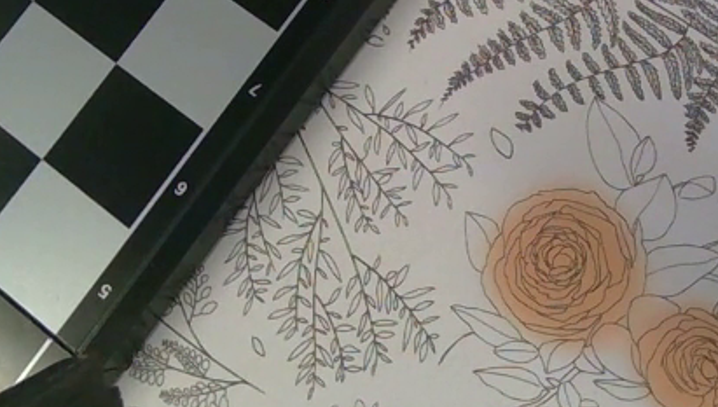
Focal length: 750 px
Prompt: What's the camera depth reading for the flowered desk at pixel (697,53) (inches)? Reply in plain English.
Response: The flowered desk at pixel (697,53) lies at roughly 7.5 inches from the camera.

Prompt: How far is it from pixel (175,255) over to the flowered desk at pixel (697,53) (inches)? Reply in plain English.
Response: As the crow flies, pixel (175,255) to the flowered desk at pixel (697,53) is 5.8 inches.

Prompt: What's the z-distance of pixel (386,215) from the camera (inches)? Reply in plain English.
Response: Pixel (386,215) appears at a camera distance of 8.1 inches.

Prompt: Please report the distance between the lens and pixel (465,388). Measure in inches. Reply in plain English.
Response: The camera sees pixel (465,388) at a depth of 7.7 inches.

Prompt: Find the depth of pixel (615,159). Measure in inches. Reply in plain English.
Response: The range from the camera to pixel (615,159) is 7.6 inches.

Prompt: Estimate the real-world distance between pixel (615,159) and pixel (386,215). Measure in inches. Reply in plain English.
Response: The direct distance between pixel (615,159) and pixel (386,215) works out to 2.5 inches.

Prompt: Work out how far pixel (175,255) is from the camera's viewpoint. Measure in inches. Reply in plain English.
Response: Pixel (175,255) is at a depth of 7.9 inches.

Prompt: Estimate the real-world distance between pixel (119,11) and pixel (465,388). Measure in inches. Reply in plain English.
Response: Pixel (465,388) lies at a distance from pixel (119,11) of about 5.4 inches.

